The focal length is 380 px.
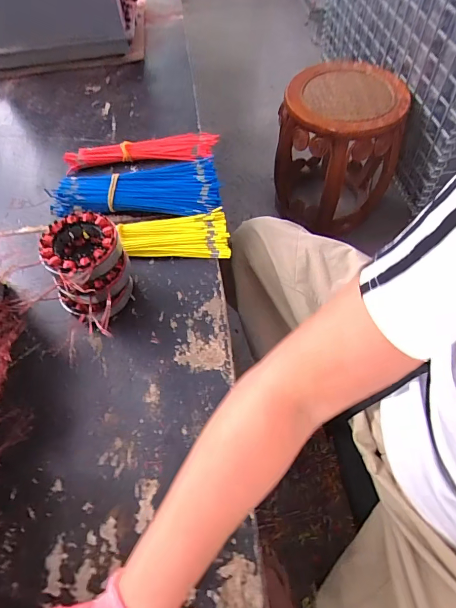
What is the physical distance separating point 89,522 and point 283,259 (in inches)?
16.01

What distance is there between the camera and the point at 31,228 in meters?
0.560

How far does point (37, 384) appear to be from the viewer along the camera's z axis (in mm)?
454

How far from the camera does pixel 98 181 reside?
0.568 metres

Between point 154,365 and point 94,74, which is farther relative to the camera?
point 94,74

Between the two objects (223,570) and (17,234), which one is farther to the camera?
(17,234)

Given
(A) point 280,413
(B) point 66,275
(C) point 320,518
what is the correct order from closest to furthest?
(A) point 280,413, (B) point 66,275, (C) point 320,518

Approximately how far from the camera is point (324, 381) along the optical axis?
273 millimetres

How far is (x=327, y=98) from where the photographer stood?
37.87 inches

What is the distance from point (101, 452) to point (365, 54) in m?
1.320

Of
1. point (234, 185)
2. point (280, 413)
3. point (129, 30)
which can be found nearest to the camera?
point (280, 413)

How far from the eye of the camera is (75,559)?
1.170 ft

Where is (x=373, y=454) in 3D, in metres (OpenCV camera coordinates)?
(0.183, 0.188, 0.477)

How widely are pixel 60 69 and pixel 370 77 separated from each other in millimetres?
792

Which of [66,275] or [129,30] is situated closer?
[66,275]

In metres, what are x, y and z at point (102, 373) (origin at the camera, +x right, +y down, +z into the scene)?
(-0.148, 0.082, 0.448)

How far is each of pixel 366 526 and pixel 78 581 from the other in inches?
14.00

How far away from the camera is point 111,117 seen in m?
0.679

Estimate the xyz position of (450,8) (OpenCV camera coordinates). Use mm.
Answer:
(471, -626, 808)

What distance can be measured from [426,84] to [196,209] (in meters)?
0.771

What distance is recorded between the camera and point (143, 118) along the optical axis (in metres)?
0.684

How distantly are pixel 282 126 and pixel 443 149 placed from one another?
0.397m

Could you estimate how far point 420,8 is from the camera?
0.891m
